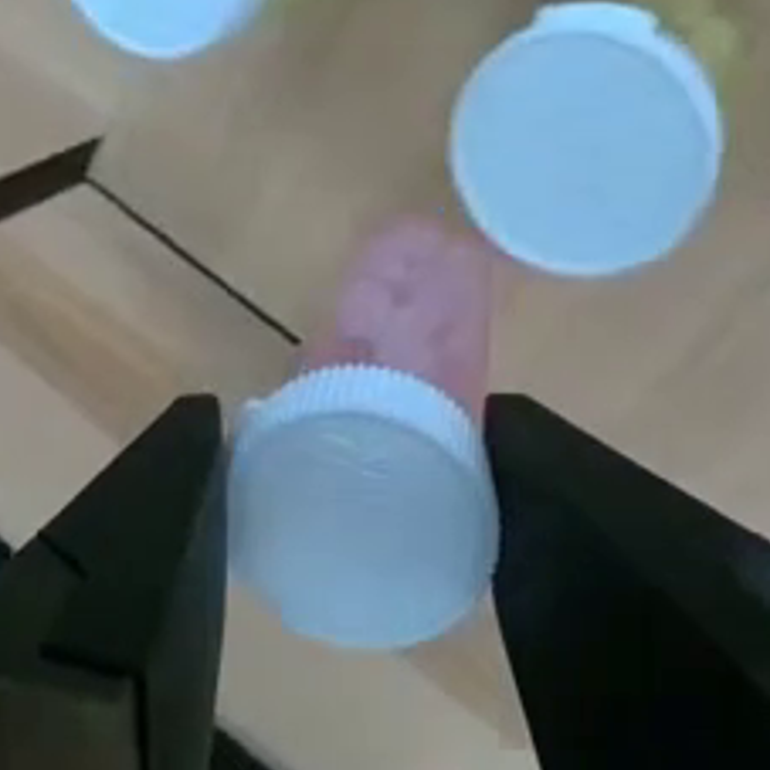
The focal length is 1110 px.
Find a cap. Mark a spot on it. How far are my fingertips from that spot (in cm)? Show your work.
Where the fingertips would meet: at (379, 457), depth ≈ 10.9 cm
Cap: at (361, 476), depth ≈ 9.7 cm
Forward = object depth - fingertip depth = 9.7 - 10.9 = -1.2 cm
Right of the fingertips ≈ -0.3 cm
Down from the fingertips ≈ 0.0 cm
Total distance = √(forward² + right² + down²) = √((-1.2)² + (-0.3)² + 0.0²) = 1.2 cm
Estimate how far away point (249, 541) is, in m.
0.100
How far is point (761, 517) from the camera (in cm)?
18.0
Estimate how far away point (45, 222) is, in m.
0.286
